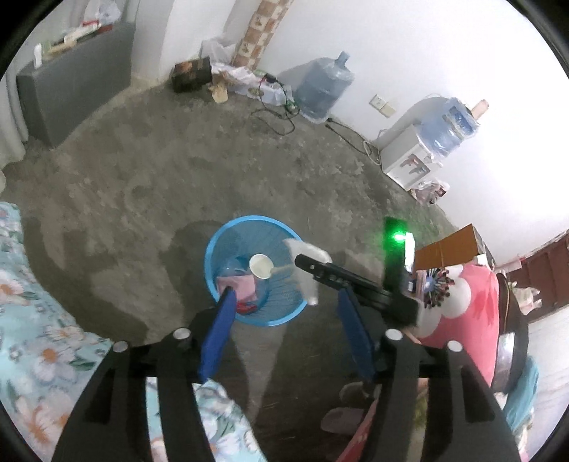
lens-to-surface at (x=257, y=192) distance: 789 mm
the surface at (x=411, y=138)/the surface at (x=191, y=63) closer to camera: the surface at (x=191, y=63)
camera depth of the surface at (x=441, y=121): 915 mm
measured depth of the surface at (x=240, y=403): 482 mm
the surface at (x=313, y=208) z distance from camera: 880 mm
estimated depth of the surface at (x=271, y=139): 944 mm
